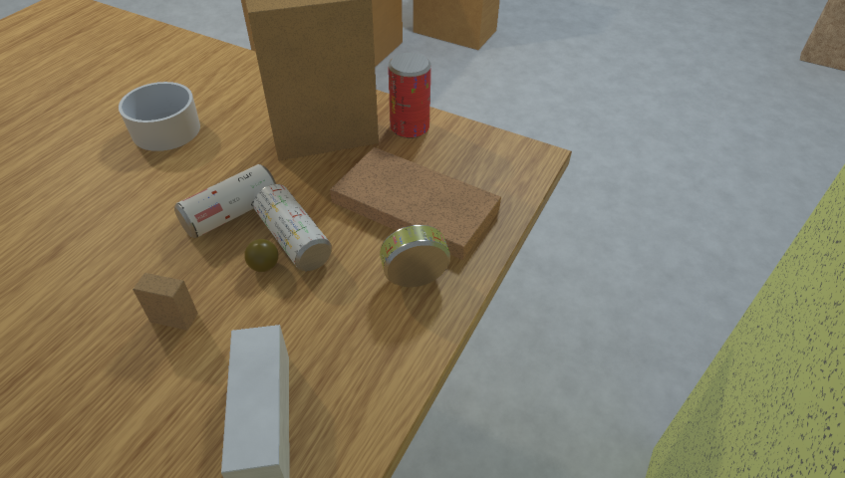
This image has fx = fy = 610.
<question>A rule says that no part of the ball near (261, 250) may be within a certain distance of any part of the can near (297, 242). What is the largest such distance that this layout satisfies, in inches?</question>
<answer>0.3</answer>
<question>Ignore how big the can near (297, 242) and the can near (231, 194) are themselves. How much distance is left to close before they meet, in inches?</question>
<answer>0.2</answer>
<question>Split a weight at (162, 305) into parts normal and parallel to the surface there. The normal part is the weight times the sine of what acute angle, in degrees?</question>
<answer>0</answer>
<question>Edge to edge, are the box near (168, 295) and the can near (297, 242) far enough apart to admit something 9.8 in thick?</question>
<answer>no</answer>
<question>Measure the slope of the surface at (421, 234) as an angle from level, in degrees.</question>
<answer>9</answer>
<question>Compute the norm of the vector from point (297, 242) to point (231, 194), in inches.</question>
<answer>5.3</answer>
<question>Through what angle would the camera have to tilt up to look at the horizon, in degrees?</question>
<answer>47</answer>
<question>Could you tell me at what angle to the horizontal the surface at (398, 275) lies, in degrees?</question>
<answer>90</answer>
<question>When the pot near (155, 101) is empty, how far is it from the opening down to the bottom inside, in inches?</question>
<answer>2.1</answer>
